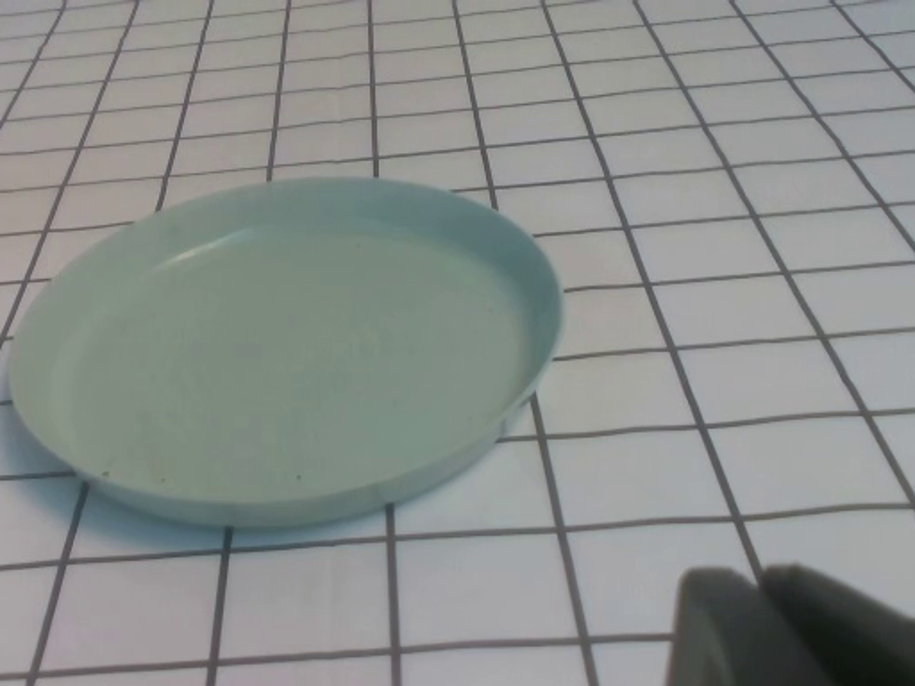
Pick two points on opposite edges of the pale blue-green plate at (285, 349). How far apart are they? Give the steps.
Real span ≈ 18.1 cm
Edges: (9, 382), (560, 327)
Span in pixels = √((560 - 9)² + (382 - 327)²) = 554 px
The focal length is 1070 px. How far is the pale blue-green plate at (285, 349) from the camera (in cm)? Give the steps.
Distance from the camera = focal length × real span / span in pixels = 1070 × 18.1 / 554 = 35.0 cm
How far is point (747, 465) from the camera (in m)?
0.322
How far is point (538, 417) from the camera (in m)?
0.346
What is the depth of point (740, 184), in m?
0.448
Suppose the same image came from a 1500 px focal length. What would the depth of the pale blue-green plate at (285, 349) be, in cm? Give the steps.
Distance from the camera = focal length × real span / span in pixels = 1500 × 18.1 / 554 = 49.0 cm
